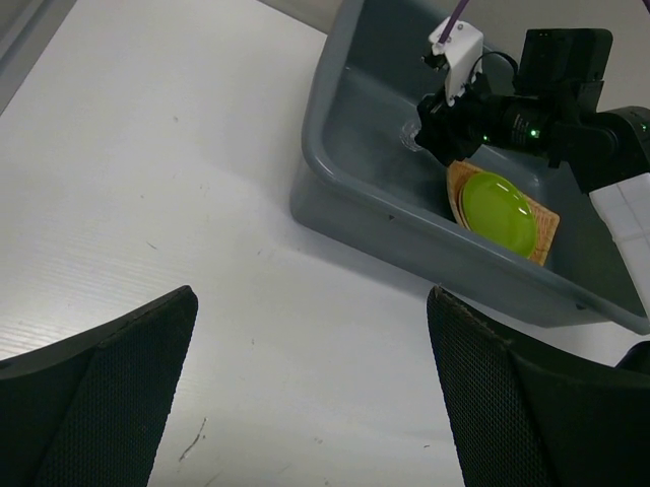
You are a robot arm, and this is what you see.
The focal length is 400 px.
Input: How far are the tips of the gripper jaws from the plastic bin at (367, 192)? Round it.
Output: about 9 in
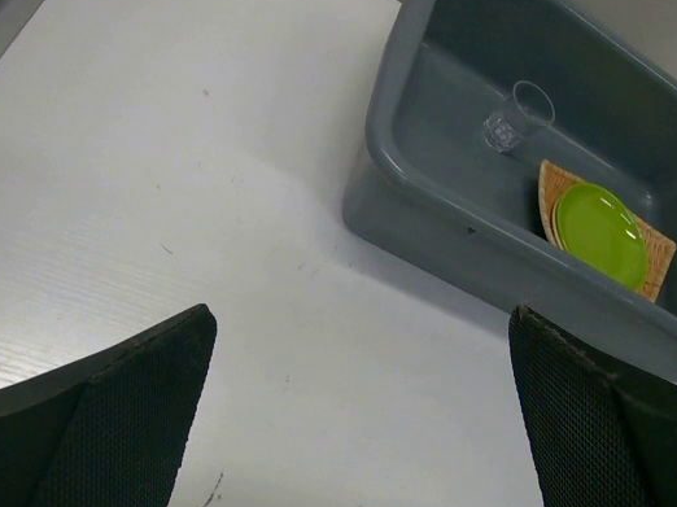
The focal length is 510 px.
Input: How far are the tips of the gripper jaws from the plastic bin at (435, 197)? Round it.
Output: about 9 in
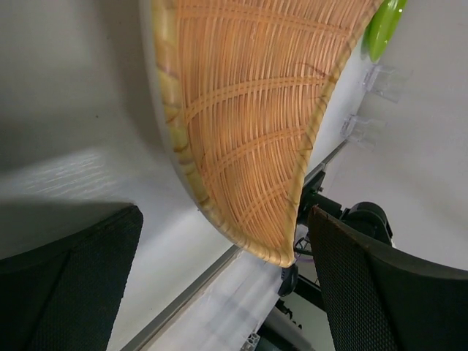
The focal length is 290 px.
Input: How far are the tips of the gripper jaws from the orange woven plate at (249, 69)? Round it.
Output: about 3 in
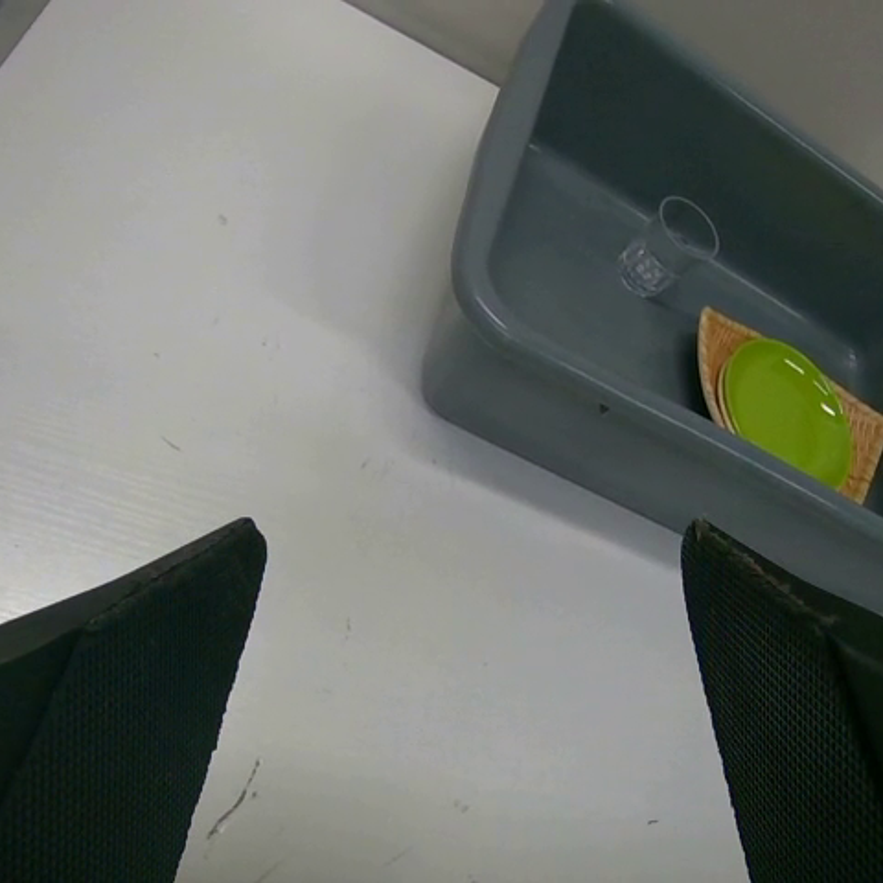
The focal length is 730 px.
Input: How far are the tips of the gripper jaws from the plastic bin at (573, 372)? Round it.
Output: about 10 in
